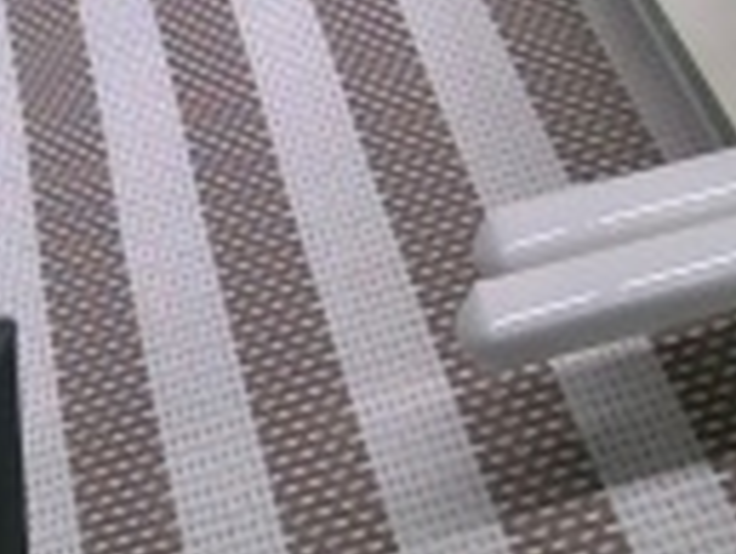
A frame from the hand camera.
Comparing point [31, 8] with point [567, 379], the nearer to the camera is point [567, 379].
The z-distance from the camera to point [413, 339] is 5.8 inches.
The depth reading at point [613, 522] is 5.1 inches.
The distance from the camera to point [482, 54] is 6.7 inches.
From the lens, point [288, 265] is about 6.2 inches away.
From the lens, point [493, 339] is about 4.7 inches away.
